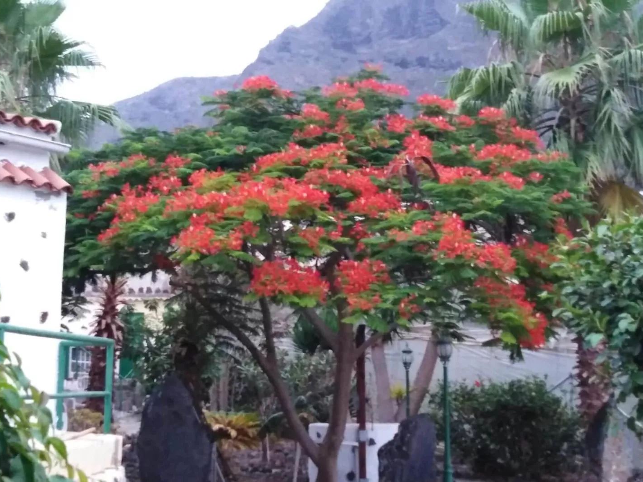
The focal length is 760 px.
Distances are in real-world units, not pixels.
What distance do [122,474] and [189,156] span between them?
197 inches

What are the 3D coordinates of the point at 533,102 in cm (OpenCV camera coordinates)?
(295, -192, 1066)

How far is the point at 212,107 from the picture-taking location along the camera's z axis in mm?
11129

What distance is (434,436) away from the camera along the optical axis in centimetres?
1005

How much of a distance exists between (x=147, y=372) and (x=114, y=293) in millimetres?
3531

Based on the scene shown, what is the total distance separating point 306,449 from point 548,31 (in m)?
6.58

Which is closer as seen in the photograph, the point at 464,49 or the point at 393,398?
the point at 393,398

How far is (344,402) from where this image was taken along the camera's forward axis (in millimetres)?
10306

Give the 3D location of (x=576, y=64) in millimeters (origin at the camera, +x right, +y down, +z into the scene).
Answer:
(3400, -2356, 10212)

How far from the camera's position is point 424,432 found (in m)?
9.81

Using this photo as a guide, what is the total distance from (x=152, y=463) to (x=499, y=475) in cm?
808

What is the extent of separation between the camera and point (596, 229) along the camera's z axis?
5650mm

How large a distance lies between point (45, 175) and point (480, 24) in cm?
741

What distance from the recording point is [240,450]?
1560 cm

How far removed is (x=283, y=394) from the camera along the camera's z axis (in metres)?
10.6

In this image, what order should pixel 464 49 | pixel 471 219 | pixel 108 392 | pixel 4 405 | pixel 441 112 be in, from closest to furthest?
pixel 4 405, pixel 108 392, pixel 471 219, pixel 441 112, pixel 464 49

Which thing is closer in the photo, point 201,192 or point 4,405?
point 4,405

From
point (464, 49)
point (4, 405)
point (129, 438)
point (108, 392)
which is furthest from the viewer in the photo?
point (464, 49)

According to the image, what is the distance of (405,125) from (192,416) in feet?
14.4

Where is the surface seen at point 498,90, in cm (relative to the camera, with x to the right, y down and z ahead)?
(255, -217, 1103)

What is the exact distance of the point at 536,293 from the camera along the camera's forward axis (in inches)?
325

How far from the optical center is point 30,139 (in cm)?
606

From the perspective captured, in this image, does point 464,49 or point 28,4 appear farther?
point 464,49
